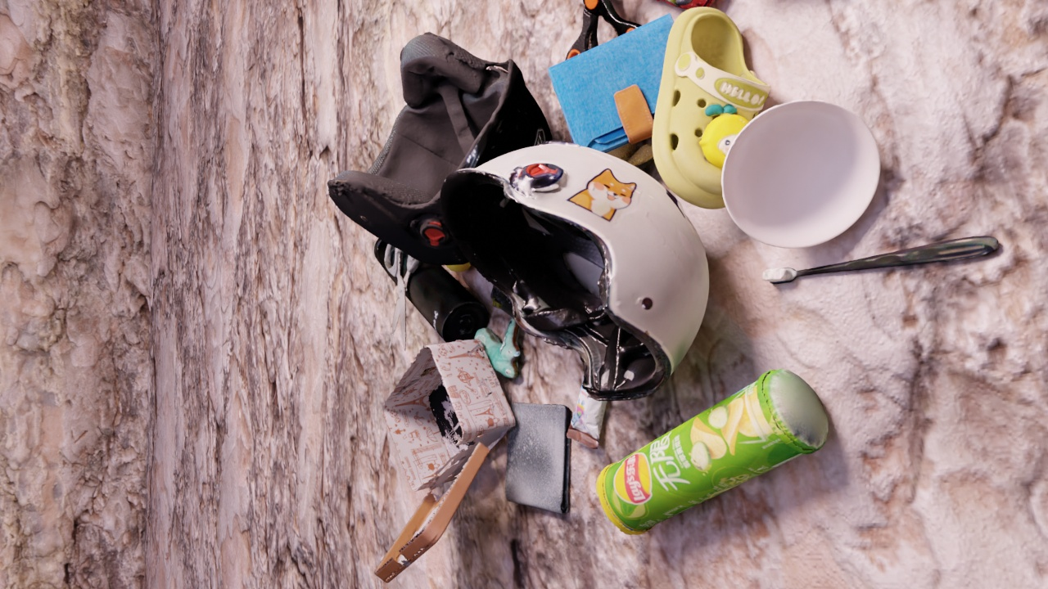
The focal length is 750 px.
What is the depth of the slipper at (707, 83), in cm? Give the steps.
Opposite edges: (721, 11), (690, 204)
True size across the line of sight ≈ 17.2 cm
Apparent size = √((721 - 690)² + (204 - 11)²) = 195 px
Distance = focal length × true size / apparent size = 750 × 17.2 / 195 = 66.2 cm
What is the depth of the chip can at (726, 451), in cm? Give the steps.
Opposite edges: (602, 508), (820, 398)
True size across the line of sight ≈ 21.3 cm
Apparent size = √((820 - 602)² + (508 - 398)²) = 244 px
Distance = focal length × true size / apparent size = 750 × 21.3 / 244 = 65.5 cm
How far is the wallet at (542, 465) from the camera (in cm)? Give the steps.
Opposite edges: (538, 404), (536, 508)
True size across the line of sight ≈ 12.0 cm
Apparent size = √((538 - 536)² + (508 - 404)²) = 104 px
Distance = focal length × true size / apparent size = 750 × 12.0 / 104 = 86.5 cm
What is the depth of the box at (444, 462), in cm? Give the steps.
Opposite edges: (499, 382), (374, 572)
True size across the line of sight ≈ 27.6 cm
Apparent size = √((499 - 374)² + (572 - 382)²) = 227 px
Distance = focal length × true size / apparent size = 750 × 27.6 / 227 = 91.2 cm
